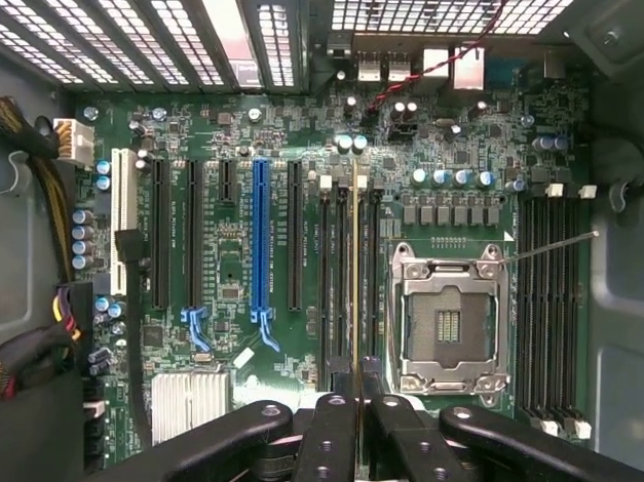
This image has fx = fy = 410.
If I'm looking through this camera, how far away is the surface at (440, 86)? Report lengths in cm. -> approx. 23.9 centimetres
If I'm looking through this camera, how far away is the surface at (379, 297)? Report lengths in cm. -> approx. 25.0 centimetres
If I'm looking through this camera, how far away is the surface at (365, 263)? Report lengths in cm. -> approx. 24.9 centimetres
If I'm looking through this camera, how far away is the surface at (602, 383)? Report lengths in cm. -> approx. 24.4 centimetres
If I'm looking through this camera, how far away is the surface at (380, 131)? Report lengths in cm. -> approx. 25.2 centimetres
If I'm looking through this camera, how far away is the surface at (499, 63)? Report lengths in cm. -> approx. 24.2 centimetres
